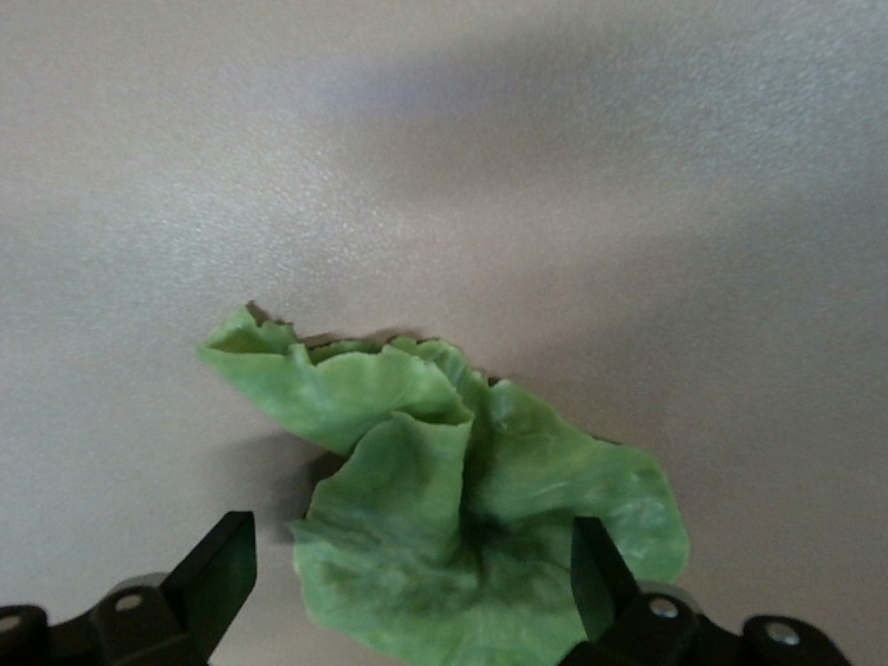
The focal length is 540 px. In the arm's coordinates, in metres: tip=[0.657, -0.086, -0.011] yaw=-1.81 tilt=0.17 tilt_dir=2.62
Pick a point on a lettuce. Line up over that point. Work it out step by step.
Lettuce: at (444, 507)
Where the gripper would land: (414, 542)
Gap right in the picture ≈ 0.011 m
Gap up in the picture ≈ 0.024 m
Picture right, in the arm's axes = (cos(yaw), sin(yaw)) = (cos(-1.81), sin(-1.81)) = (-0.237, -0.972)
Picture up, in the arm's axes = (-sin(yaw), cos(yaw)) = (0.972, -0.237)
Move = gap right * picture right + gap up * picture up = 0.011 * (-0.237, -0.972) + 0.024 * (0.972, -0.237) = (0.021, -0.016) m
Target = tip + move = (0.657, -0.086) + (0.021, -0.016) = (0.678, -0.102) m
Distance to move = sqrt(0.021^2 + (-0.016)^2) = 0.026 m
Lined up to begin with (within 0.02 m)? 0.026 >= 0.02, so no
